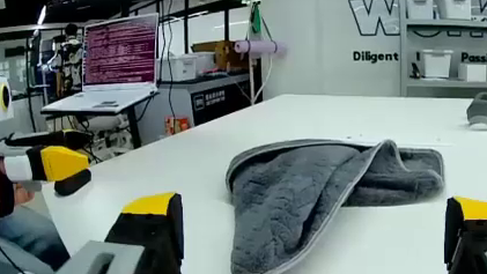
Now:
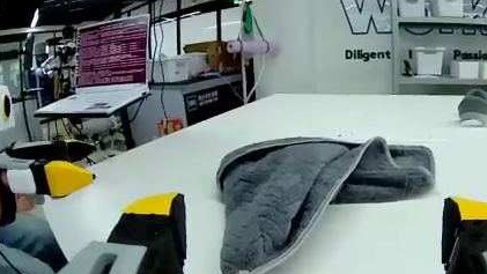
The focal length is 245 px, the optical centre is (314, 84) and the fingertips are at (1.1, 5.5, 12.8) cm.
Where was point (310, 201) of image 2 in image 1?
[322, 204]
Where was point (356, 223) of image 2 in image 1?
[365, 226]
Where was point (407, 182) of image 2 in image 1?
[417, 185]
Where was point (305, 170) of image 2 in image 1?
[317, 173]
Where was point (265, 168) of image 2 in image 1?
[276, 169]
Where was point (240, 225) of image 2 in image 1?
[251, 228]
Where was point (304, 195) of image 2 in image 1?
[316, 198]
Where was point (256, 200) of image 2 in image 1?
[266, 202]
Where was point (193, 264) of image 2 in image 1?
[202, 266]
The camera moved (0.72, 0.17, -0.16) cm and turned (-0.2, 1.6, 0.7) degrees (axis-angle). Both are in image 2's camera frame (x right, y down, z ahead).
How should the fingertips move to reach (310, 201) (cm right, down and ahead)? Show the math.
Same point in image 1: (322, 204)
Lens distortion: too large to triangulate
Depth by eye ≈ 26.1 cm
Right of the camera ≈ -0.5 cm
Down from the camera ≈ 13.6 cm
From the fingertips = (right, down, depth) - fingertips = (-0.5, 13.6, 26.1) - (1.1, 5.5, 12.8) = (-1.6, 8.1, 13.3) cm
Between the fingers? no
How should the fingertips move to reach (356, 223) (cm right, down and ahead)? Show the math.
Same point in image 1: (365, 226)
Lens distortion: too large to triangulate
Depth by eye ≈ 27.4 cm
Right of the camera ≈ 5.4 cm
Down from the camera ≈ 17.9 cm
From the fingertips = (right, down, depth) - fingertips = (5.4, 17.9, 27.4) - (1.1, 5.5, 12.8) = (4.3, 12.4, 14.6) cm
Between the fingers? no
